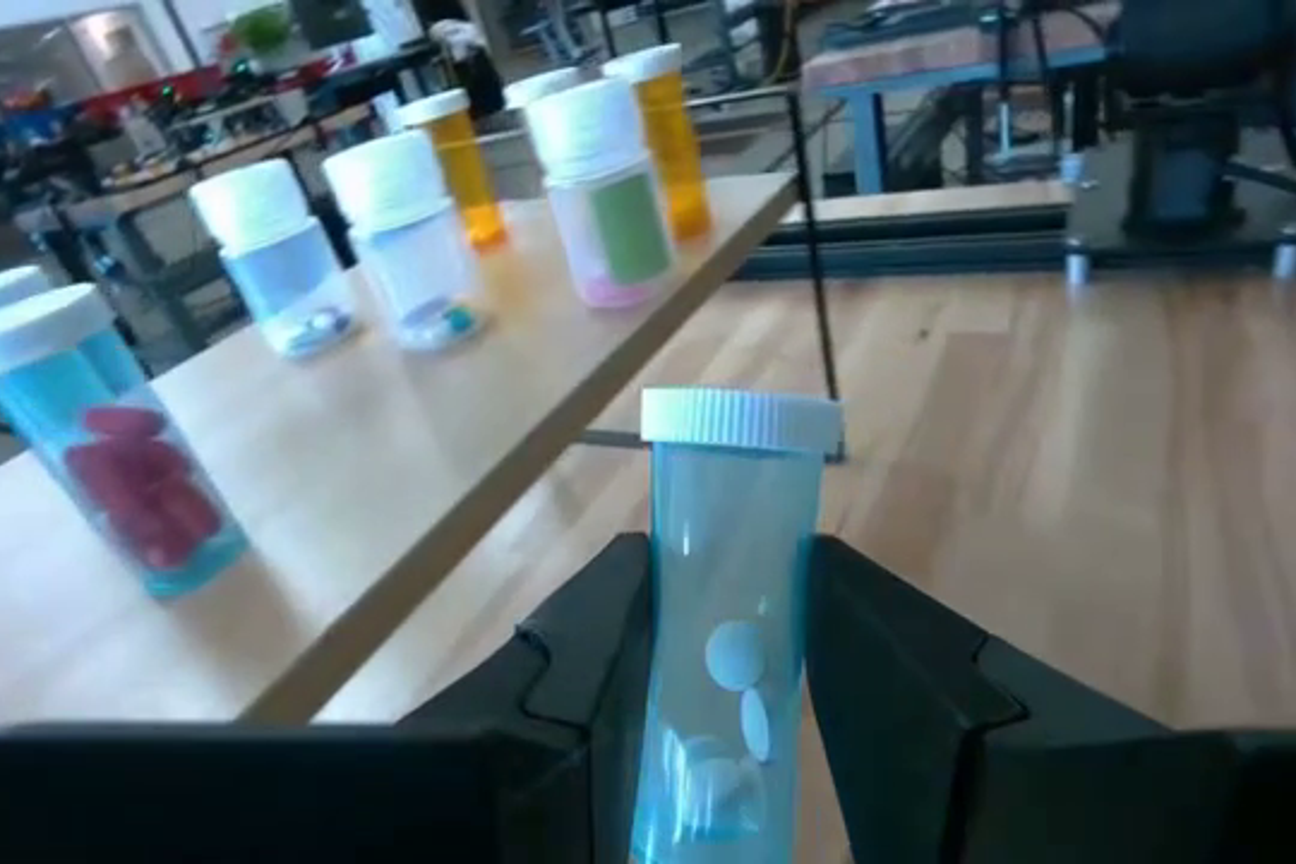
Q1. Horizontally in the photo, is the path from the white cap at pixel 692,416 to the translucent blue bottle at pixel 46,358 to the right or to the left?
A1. left

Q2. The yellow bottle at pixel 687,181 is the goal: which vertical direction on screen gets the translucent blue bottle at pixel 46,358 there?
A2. up

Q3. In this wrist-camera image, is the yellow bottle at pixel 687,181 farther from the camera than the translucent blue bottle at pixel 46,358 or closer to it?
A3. farther

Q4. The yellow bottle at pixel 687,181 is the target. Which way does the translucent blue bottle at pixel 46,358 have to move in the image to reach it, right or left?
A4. right

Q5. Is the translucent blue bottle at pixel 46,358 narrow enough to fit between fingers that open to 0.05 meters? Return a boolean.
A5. true

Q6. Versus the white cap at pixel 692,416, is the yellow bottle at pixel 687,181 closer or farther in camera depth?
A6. farther

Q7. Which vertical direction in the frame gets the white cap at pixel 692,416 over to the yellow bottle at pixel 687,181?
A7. up

